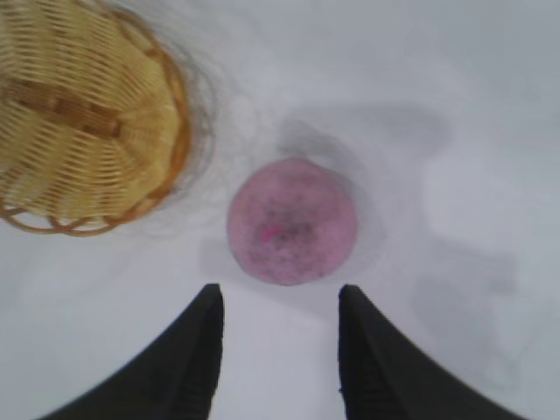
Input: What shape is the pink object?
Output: It is roundish, like a slightly uneven ball or disc.
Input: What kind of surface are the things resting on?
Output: A plain, whitish flat surface
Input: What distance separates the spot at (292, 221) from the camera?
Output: About 7.5 inches.
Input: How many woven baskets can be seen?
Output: Just one
